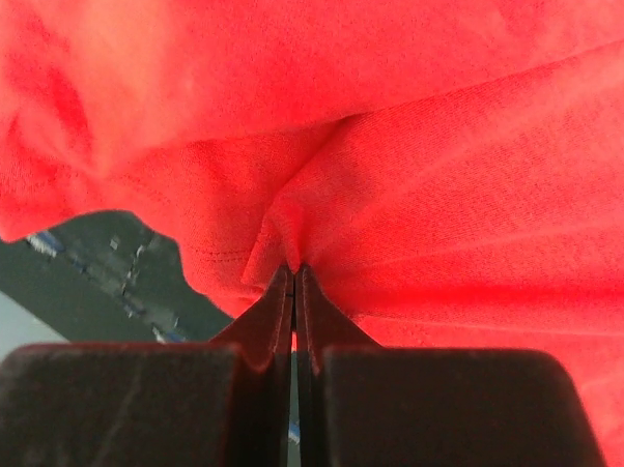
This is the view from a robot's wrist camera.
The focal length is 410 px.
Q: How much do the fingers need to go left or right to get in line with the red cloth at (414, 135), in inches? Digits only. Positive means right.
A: 1.3
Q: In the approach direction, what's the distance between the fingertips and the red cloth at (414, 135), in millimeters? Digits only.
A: 11
